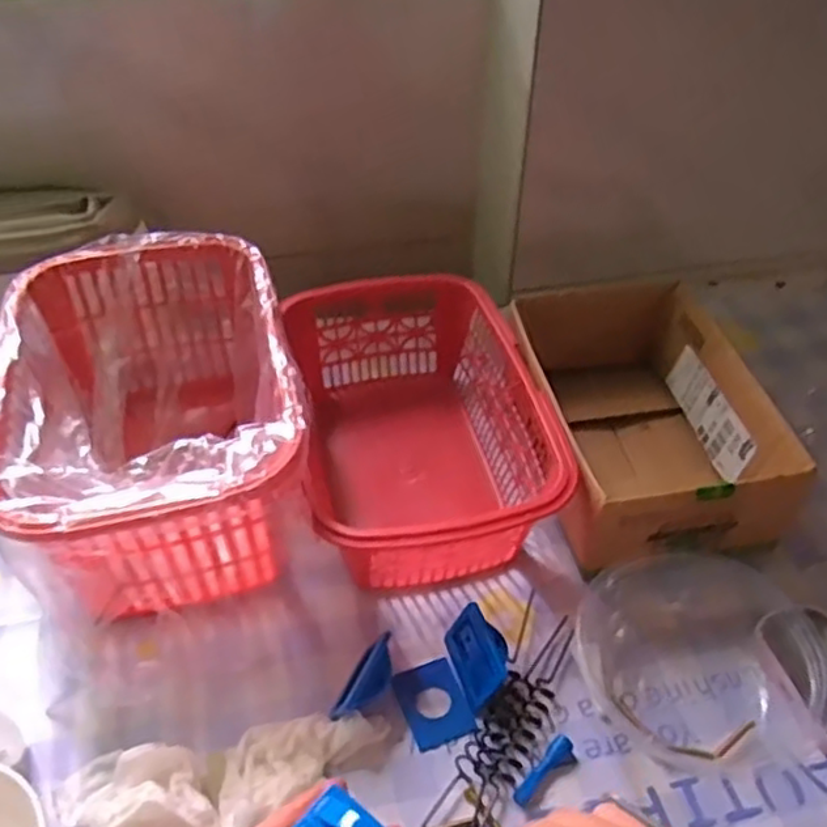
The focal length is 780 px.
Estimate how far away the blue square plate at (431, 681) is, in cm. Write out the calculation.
Edges: (417, 666), (450, 742)
Physical size ≈ 4.2 cm
Apparent size = √((450 - 417)² + (742 - 666)²) = 83 px
Depth = focal length × physical size / apparent size = 780 × 4.2 / 83 = 39.5 cm
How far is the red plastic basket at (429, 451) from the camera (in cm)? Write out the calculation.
Edges: (408, 275), (453, 581)
Physical size ≈ 19.3 cm
Apparent size = √((453 - 408)² + (581 - 275)²) = 309 px
Depth = focal length × physical size / apparent size = 780 × 19.3 / 309 = 48.7 cm
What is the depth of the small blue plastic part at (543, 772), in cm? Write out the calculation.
Edges: (514, 801), (572, 743)
Physical size ≈ 3.9 cm
Apparent size = √((572 - 514)² + (801 - 743)²) = 82 px
Depth = focal length × physical size / apparent size = 780 × 3.9 / 82 = 37.1 cm
